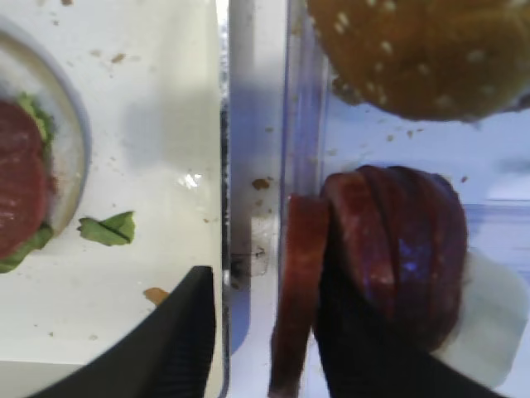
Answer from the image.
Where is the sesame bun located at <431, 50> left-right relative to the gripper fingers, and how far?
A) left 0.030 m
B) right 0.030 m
B) right 0.030 m
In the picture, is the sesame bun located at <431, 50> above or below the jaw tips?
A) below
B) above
B) above
